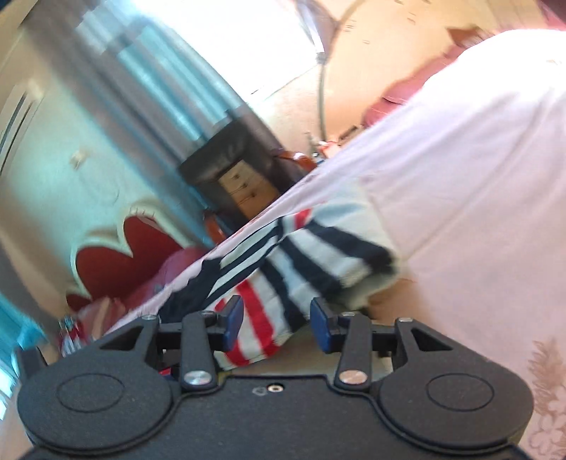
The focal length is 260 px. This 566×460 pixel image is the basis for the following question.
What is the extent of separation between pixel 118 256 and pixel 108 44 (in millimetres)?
1466

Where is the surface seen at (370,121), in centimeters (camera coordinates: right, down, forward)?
(55.2, -72.1, 140.5)

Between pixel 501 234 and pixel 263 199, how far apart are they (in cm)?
127.7

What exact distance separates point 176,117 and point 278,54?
72.2 centimetres

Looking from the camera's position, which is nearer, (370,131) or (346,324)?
(346,324)

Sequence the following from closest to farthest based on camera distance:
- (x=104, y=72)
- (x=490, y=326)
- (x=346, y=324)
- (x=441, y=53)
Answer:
(x=346, y=324) < (x=490, y=326) < (x=104, y=72) < (x=441, y=53)

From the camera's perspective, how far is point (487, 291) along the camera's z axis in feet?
0.442

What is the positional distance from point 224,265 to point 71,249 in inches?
80.07

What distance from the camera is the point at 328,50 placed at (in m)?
1.250

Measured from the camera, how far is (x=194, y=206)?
1.554 m

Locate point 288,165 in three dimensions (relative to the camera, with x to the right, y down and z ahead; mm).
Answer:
(54, -421, 1414)

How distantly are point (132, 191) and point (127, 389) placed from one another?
181.0 cm

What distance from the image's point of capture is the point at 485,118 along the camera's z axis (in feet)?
0.757

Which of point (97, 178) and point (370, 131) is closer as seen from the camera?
point (370, 131)

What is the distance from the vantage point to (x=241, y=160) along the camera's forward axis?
1.330 meters

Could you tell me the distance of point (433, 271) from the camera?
17.6 centimetres

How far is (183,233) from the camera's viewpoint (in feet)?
5.580

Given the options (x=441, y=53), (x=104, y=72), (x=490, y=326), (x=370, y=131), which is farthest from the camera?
(x=441, y=53)

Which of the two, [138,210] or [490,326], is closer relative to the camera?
[490,326]

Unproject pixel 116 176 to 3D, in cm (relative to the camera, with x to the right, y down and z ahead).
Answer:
(-108.2, -43.6, 148.3)

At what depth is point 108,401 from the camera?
0.043 meters

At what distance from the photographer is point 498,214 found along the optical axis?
159 millimetres

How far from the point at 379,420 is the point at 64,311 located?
8.973 feet
